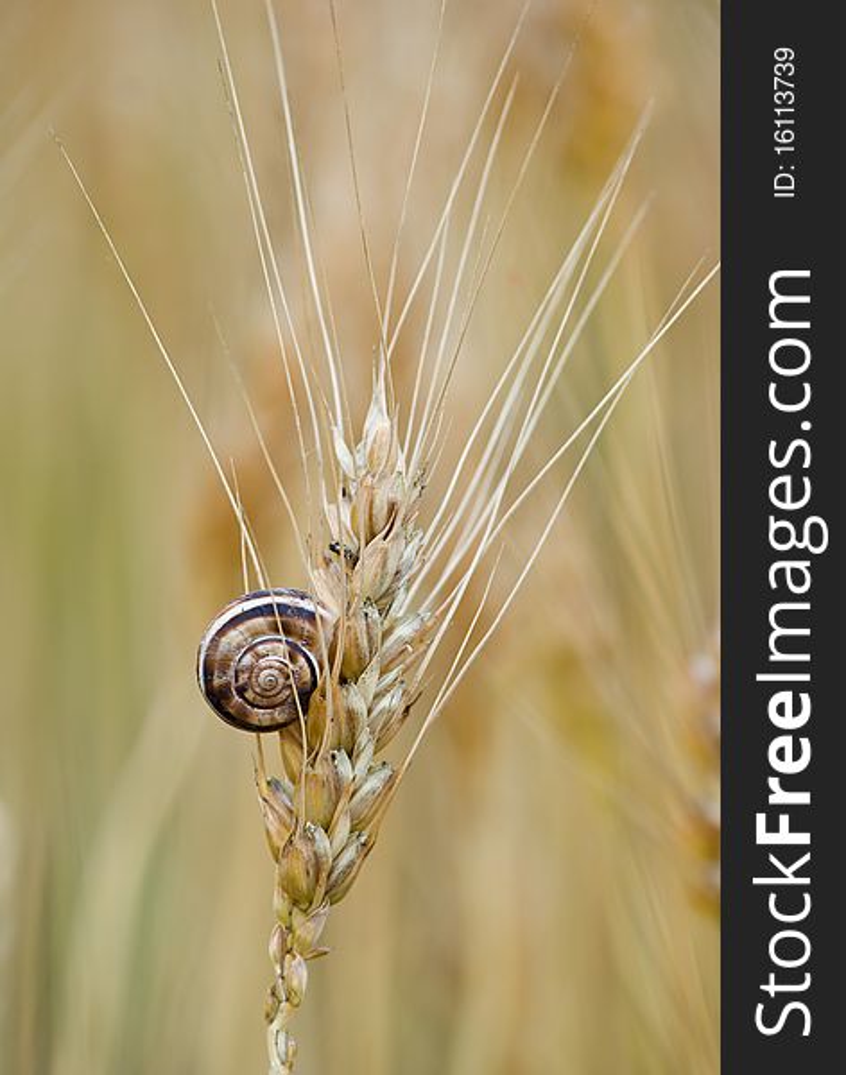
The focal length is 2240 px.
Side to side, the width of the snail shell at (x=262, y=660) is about 2 cm.
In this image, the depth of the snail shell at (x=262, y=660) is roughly 27 cm.
